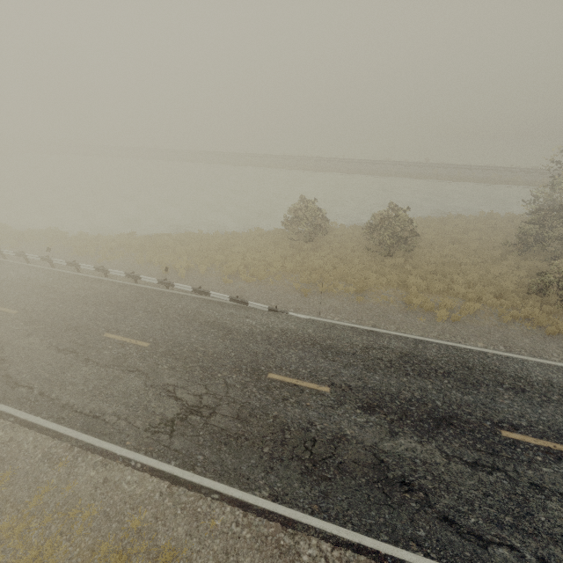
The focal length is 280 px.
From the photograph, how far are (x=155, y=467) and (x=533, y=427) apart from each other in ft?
36.9

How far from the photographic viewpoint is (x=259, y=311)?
13.3 metres

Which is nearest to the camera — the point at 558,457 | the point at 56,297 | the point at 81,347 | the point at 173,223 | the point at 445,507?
the point at 445,507

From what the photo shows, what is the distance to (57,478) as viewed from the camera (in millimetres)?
7852

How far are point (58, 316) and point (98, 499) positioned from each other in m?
8.90

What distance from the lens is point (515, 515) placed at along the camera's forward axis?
22.5ft

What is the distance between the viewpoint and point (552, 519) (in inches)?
267

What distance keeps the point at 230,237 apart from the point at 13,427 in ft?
47.7

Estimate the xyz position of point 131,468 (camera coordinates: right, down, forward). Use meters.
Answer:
(-4.27, 5.32, 8.01)

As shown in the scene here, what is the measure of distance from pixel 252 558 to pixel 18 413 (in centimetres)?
869

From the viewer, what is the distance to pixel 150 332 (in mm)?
12148

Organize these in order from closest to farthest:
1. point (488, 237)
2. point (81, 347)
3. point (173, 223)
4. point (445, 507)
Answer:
point (445, 507), point (81, 347), point (488, 237), point (173, 223)

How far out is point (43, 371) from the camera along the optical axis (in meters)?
10.6

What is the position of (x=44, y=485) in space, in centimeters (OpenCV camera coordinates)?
(-651, 559, 773)

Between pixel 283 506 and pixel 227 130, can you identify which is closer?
pixel 283 506

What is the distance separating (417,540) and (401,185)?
105ft

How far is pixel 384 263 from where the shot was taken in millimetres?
16828

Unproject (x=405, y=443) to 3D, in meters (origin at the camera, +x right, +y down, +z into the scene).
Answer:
(3.62, 4.75, 8.23)

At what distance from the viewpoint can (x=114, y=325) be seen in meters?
12.5

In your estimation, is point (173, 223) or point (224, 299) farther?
point (173, 223)

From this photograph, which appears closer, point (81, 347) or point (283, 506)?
point (283, 506)
